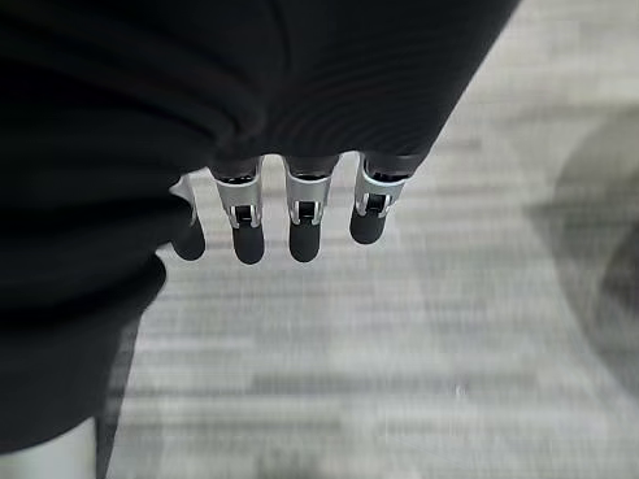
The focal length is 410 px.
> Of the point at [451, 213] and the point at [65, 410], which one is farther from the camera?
Measured from the camera, the farther of the point at [65, 410] and the point at [451, 213] is the point at [451, 213].
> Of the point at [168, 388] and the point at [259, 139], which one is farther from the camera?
Measured from the camera, the farther of the point at [259, 139] and the point at [168, 388] is the point at [168, 388].
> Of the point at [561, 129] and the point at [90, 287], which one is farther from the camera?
Measured from the camera, the farther of the point at [90, 287] and the point at [561, 129] is the point at [561, 129].
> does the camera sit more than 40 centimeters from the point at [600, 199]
yes
